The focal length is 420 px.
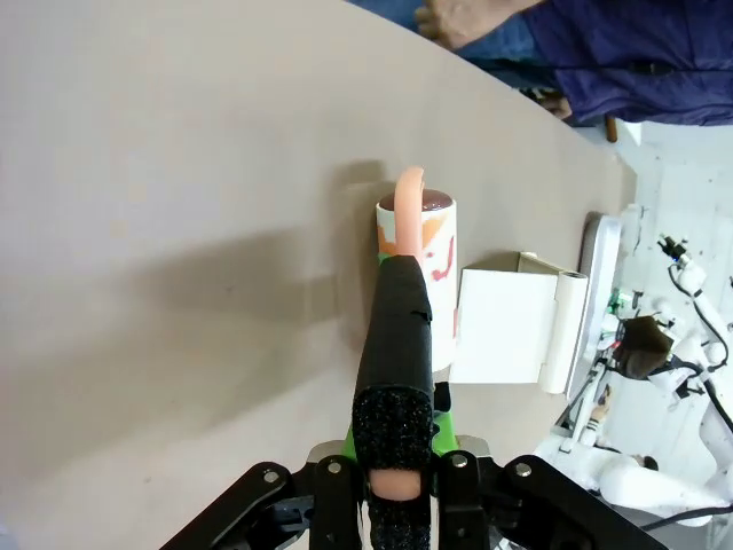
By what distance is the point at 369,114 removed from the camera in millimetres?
219

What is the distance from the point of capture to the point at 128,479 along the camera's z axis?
0.150 meters

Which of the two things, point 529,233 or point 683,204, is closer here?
point 529,233

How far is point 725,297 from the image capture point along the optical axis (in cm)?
258.9

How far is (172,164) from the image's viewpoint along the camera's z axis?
145 millimetres

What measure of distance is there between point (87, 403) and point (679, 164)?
3996 mm

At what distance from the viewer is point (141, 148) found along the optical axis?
133 millimetres

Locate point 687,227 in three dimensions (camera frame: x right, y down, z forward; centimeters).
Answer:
(273.4, -45.6, 281.0)

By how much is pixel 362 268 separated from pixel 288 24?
0.457 ft

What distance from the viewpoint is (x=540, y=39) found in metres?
0.420

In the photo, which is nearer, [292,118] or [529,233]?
[292,118]

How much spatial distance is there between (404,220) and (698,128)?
391.4 centimetres

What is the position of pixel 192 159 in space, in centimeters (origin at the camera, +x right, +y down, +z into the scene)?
(-7.0, -4.8, 15.1)

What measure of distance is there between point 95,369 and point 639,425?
4.177 m

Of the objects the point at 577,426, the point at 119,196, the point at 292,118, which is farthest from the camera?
the point at 577,426

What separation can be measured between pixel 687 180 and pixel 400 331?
3.891 meters

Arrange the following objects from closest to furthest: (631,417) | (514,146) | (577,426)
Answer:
(514,146) → (577,426) → (631,417)

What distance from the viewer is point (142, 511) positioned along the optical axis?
0.157m

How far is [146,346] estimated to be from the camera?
0.496 ft

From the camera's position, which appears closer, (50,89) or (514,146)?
(50,89)

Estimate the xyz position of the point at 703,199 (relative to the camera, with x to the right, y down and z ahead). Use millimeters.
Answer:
(2844, -686, 2669)

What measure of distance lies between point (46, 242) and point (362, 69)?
176 mm

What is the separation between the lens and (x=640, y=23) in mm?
319
